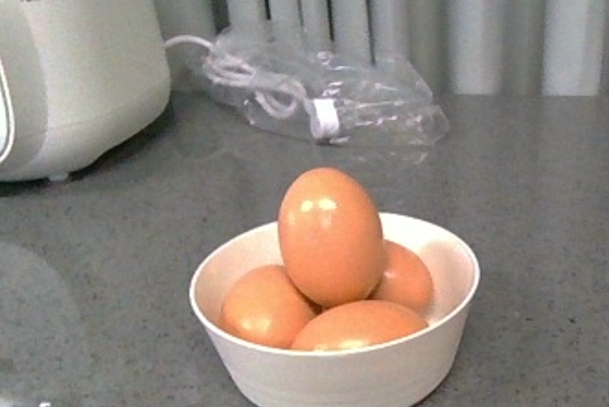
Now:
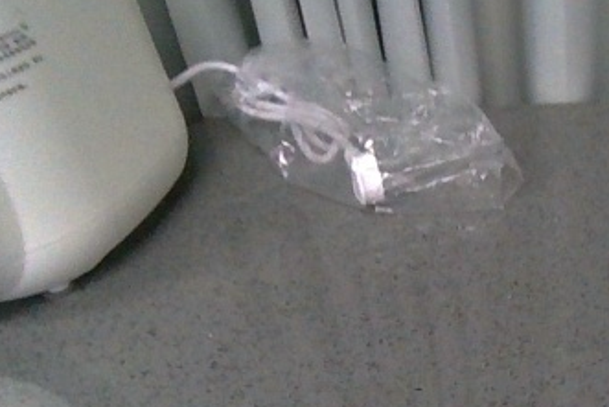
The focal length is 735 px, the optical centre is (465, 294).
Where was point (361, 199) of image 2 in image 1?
[317, 135]
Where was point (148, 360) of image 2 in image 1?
[146, 218]
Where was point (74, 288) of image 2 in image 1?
[70, 180]
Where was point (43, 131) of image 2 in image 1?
[76, 31]
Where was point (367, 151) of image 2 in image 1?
[324, 97]
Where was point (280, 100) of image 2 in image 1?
[245, 71]
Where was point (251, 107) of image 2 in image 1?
[219, 77]
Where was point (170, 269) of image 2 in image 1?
[156, 172]
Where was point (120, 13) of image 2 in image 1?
out of view
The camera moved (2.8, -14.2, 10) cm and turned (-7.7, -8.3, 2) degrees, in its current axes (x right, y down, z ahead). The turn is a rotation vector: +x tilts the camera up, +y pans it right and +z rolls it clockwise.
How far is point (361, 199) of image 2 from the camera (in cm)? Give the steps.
In image 1: (317, 135)
Lens distortion: small
With the camera's turn undone = (317, 135) rotated by (7.7, 8.3, -2) degrees = (415, 36)
Parallax in y = 36 - 199 = -163 px
Pixels from centre = 36 - 294 = -258 px
Depth = (focal length · move down - pixels from centre · move ahead) / parallax = (735 · (-14.2) - (-258) · 10) / (-163) = (-10437 - (-2580)) / (-163) = -7857 / (-163) = 48.2 cm
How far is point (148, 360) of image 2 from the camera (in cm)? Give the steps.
In image 1: (146, 218)
Lens distortion: small
With the camera's turn undone = (146, 218) rotated by (7.7, 8.3, -2) degrees = (257, 132)
Parallax in y = 132 - 360 = -228 px
Pixels from centre = 132 - 294 = -162 px
Depth = (focal length · move down - pixels from centre · move ahead) / parallax = (735 · (-14.2) - (-162) · 10) / (-228) = (-10437 - (-1620)) / (-228) = -8817 / (-228) = 38.7 cm
